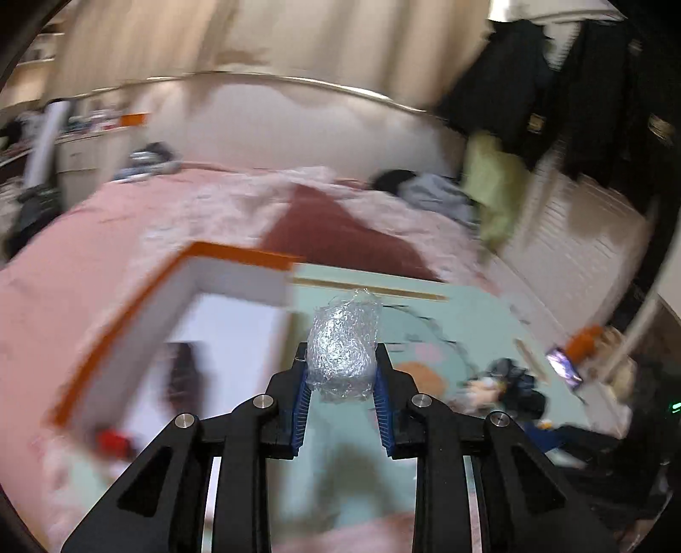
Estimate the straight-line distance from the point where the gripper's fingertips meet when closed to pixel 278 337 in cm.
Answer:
12.7

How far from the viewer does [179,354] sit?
6.00 inches

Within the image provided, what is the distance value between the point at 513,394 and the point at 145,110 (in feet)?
6.030

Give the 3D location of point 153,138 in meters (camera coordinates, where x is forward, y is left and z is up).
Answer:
(1.034, 1.057, 0.846)

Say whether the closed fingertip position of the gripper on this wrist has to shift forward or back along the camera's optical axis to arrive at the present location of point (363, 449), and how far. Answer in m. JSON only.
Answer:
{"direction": "forward", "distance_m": 0.034}

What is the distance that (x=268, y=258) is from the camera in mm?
254

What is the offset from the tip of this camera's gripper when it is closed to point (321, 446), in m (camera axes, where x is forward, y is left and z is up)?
(0.030, 0.012, -0.078)

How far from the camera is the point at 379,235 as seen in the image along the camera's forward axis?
438 mm

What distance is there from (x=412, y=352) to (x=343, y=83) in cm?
128.9

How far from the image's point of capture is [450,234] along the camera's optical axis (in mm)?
969

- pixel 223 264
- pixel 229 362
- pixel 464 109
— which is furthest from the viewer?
pixel 464 109

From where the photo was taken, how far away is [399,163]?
1303mm

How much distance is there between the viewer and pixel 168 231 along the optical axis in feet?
1.907

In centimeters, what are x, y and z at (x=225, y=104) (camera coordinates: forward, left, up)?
(102.8, 58.6, 94.8)

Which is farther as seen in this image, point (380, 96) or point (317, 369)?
point (380, 96)

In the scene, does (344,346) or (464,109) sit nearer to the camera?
(344,346)

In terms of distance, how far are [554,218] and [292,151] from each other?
124.0 cm

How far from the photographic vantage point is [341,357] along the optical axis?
9.8cm

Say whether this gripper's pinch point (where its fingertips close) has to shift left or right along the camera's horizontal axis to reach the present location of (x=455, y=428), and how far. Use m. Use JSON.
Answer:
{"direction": "right", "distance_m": 0.032}

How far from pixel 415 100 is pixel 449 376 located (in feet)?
4.439

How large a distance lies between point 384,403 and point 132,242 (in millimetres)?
763

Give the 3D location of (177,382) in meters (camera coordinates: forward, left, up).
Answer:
(0.134, 0.101, -0.060)

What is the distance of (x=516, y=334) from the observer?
339 millimetres

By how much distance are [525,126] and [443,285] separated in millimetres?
684

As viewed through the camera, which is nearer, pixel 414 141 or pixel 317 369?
pixel 317 369

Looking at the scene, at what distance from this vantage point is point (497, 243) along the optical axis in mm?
962

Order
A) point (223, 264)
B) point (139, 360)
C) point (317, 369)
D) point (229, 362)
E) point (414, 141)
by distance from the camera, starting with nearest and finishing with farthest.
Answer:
point (317, 369)
point (139, 360)
point (229, 362)
point (223, 264)
point (414, 141)
